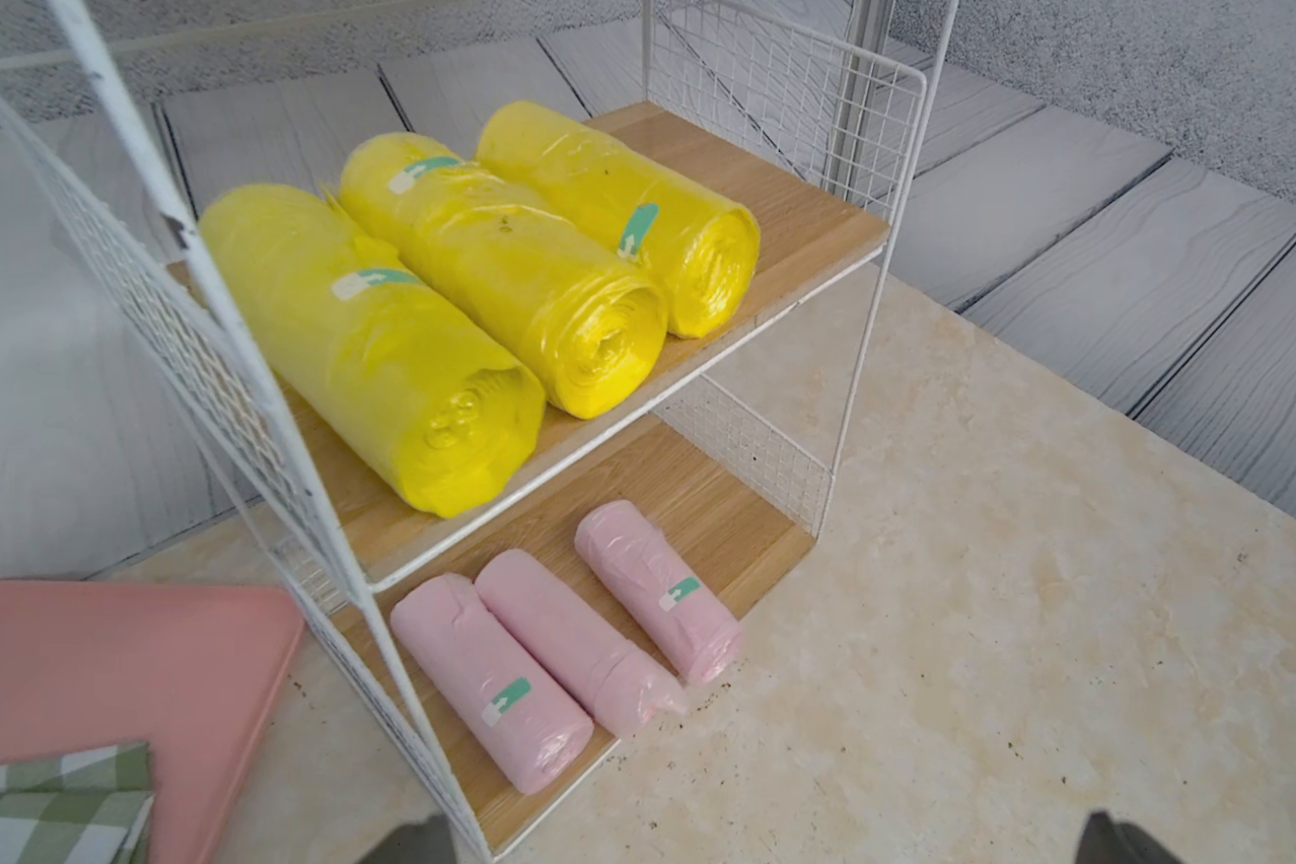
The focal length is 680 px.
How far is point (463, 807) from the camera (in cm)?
32.6
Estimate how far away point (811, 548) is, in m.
0.531
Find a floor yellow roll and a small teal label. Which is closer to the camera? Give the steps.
Floor yellow roll: at (414, 384), depth ≈ 19.2 cm
Small teal label: at (644, 211), depth ≈ 26.1 cm
Depths: 19.2 < 26.1
Closer to the camera: floor yellow roll
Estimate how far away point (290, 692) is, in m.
0.417
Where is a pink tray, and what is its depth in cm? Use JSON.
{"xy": [28, 667], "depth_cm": 40.1}
